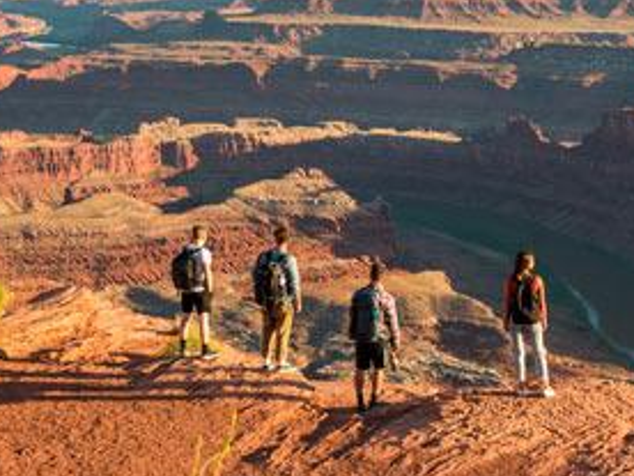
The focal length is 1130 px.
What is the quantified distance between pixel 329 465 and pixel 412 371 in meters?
23.1

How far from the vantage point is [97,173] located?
77.7 metres

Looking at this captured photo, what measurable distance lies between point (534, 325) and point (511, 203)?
64232mm

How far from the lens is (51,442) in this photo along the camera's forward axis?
13496 mm

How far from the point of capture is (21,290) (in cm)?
2233

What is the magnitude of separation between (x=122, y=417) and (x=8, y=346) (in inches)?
151

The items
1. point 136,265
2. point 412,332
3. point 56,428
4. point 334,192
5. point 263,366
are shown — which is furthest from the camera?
point 334,192

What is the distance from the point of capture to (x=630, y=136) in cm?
7424

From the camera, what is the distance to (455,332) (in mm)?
47724

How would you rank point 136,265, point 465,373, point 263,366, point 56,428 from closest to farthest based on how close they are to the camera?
point 56,428, point 263,366, point 465,373, point 136,265

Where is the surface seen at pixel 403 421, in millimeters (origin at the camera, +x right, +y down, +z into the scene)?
(1065, 2260, 13987)

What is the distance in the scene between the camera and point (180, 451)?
13250 millimetres

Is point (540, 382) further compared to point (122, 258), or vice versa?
point (122, 258)

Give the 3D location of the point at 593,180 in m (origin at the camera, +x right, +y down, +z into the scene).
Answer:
(18.66, -3.87, 75.60)

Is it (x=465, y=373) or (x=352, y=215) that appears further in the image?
(x=352, y=215)

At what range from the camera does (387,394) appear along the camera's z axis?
15928mm

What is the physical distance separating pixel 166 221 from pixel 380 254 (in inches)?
452

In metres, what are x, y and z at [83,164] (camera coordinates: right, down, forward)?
(-15.70, -4.97, 77.17)

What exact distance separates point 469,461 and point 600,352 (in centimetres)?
4043

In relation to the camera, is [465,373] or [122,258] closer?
[465,373]

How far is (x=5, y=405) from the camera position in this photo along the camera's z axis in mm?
14805

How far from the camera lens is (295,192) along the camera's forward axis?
6501 centimetres

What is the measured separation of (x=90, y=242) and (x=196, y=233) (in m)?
40.5
